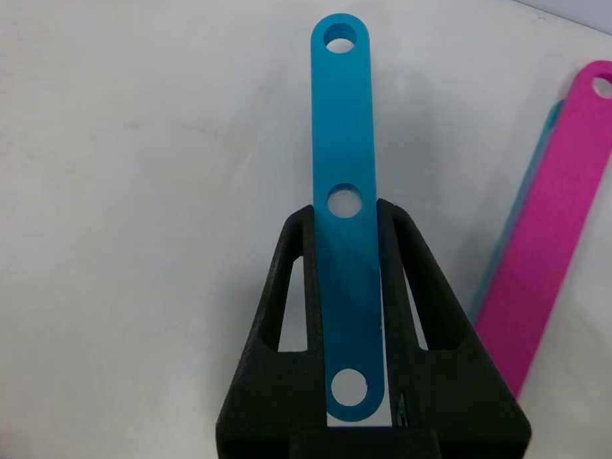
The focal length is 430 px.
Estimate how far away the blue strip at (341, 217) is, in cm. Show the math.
Actual size: about 1.8 cm
Edges: (315, 219), (376, 216)
Size in pixels = sqrt((376 - 315)^2 + (219 - 216)^2) = 61 px
Depth = focal length * actual size / size in pixels = 430 * 1.8 / 61 = 12.7 cm
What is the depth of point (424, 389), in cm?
7.9
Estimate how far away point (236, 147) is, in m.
0.16
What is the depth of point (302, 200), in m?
0.15
